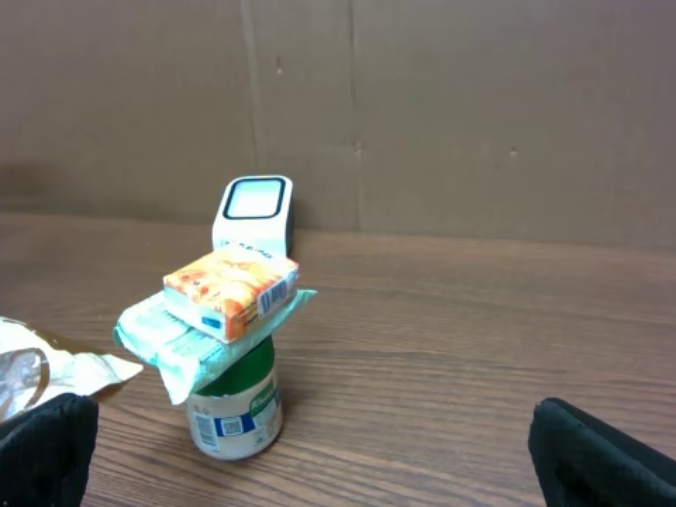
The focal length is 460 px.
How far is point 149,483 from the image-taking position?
294 mm

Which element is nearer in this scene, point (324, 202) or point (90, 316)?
point (90, 316)

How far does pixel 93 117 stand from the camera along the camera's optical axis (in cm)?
71.4

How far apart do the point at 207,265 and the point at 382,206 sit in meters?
0.383

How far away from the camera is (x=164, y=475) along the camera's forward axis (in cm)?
30.0

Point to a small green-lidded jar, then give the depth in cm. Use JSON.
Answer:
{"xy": [233, 406], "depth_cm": 28.7}

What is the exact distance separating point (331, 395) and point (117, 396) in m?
0.178

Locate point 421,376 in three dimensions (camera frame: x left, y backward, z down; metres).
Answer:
(-0.068, -0.379, 0.101)

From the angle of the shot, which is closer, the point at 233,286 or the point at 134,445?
the point at 233,286

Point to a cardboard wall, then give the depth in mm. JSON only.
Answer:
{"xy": [433, 114], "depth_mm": 565}

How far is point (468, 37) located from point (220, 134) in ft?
1.164

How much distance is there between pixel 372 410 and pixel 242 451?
101mm

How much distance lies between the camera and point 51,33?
67.3 cm

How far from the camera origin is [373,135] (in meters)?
0.596

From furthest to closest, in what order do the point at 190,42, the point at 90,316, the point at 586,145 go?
the point at 190,42 > the point at 586,145 > the point at 90,316

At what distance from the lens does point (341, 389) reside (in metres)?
0.368

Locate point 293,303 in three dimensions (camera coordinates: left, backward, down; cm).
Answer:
(3.1, -31.1, 3.4)

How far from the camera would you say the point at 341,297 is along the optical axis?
0.496 metres

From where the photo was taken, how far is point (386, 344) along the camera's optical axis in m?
0.420
